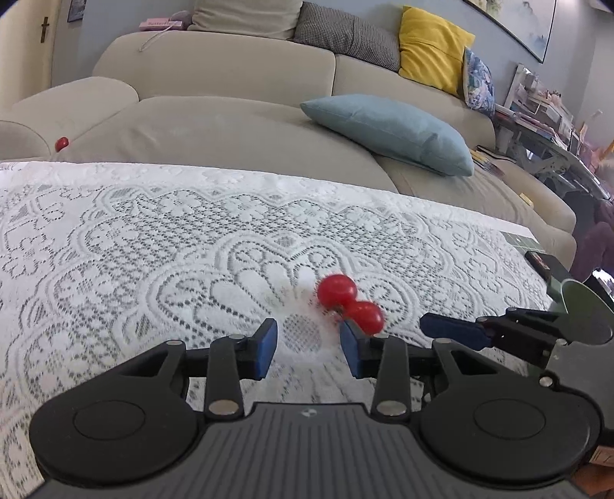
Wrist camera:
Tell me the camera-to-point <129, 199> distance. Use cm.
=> 28.0cm.
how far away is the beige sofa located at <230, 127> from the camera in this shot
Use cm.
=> 53.3cm.
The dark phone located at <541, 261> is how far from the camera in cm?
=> 41.0cm.
